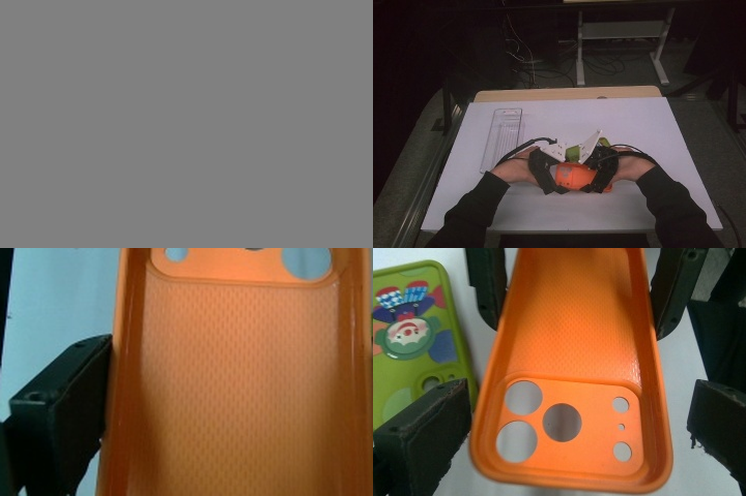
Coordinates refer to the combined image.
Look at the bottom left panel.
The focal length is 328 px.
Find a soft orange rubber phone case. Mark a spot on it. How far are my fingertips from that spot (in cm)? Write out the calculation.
Where the fingertips would meet: pixel (232, 348), depth ≈ 11.2 cm
Soft orange rubber phone case: pixel (241, 344), depth ≈ 8.9 cm
Ahead = object depth − fingertip depth = 8.9 − 11.2 = -2.3 cm
Right of the fingertips ≈ 0.1 cm
Down from the fingertips ≈ -0.2 cm
Total distance = √(ahead² + right² + down²) = √((-2.3)² + 0.1² + (-0.2)²) = 2.3 cm
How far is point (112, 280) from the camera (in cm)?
18.0
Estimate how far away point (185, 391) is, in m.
0.086
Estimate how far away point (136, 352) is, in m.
0.088
